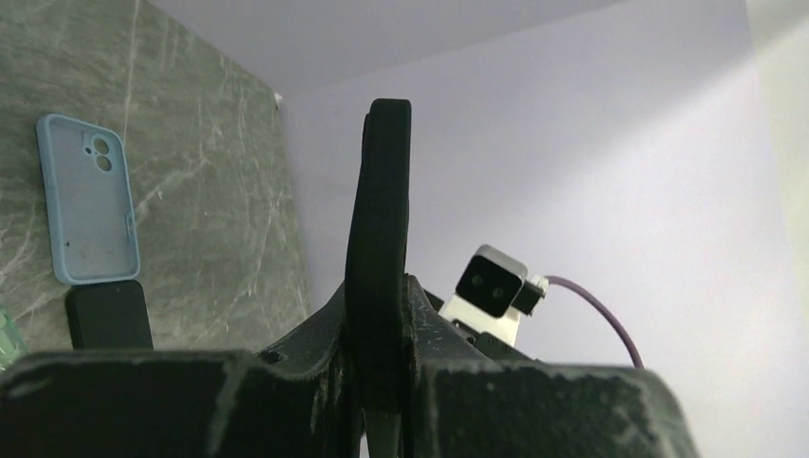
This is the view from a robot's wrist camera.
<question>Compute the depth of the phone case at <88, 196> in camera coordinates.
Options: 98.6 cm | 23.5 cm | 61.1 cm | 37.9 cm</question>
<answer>37.9 cm</answer>
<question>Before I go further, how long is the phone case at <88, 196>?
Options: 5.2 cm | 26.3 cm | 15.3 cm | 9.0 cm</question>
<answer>15.3 cm</answer>
